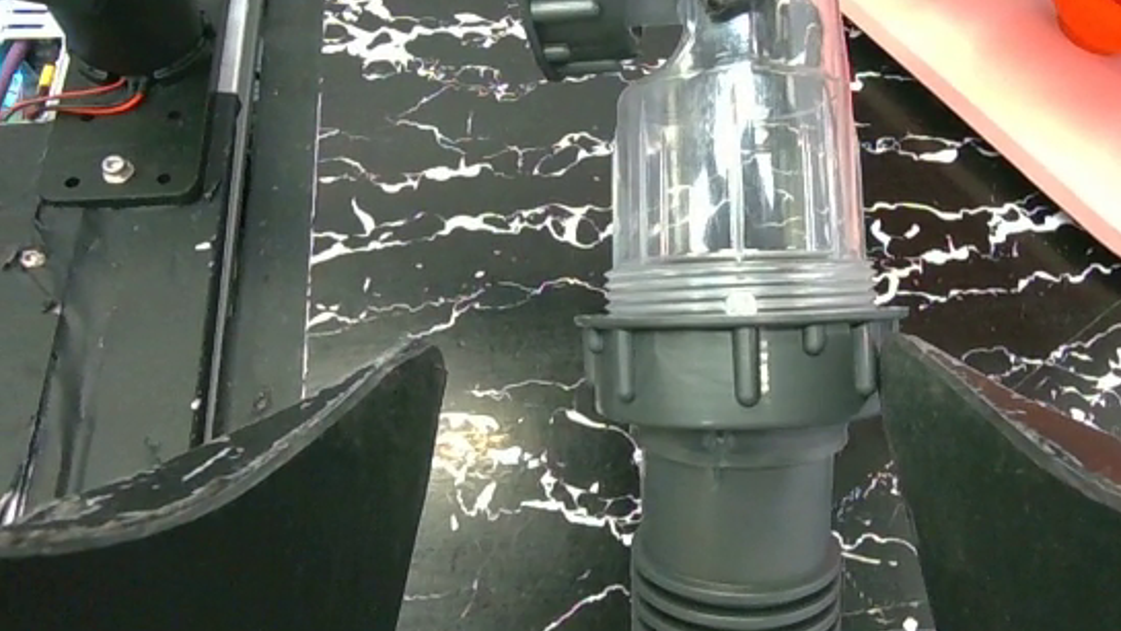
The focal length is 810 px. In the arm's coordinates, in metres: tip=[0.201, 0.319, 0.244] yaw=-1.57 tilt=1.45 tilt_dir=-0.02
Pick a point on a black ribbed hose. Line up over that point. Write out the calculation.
Black ribbed hose: pixel (739, 627)
Where the gripper would land: (654, 348)
Error right in the picture ≈ 0.021 m
Error up in the picture ≈ -0.043 m
Picture right, in the arm's axes = (cos(yaw), sin(yaw)) = (cos(-1.57), sin(-1.57)) = (0.001, -1.000)
Picture up, in the arm's axes = (-sin(yaw), cos(yaw)) = (1.000, 0.001)
Move = error right * picture right + error up * picture up = 0.021 * (0.001, -1.000) + (-0.043) * (1.000, 0.001) = (-0.043, -0.021) m
Target = tip + move = (0.201, 0.319) + (-0.043, -0.021) = (0.158, 0.298) m
Length of the move = sqrt((-0.043)^2 + (-0.021)^2) = 0.048 m
Already lined up (within 0.02 m)? 0.048 >= 0.02, so no
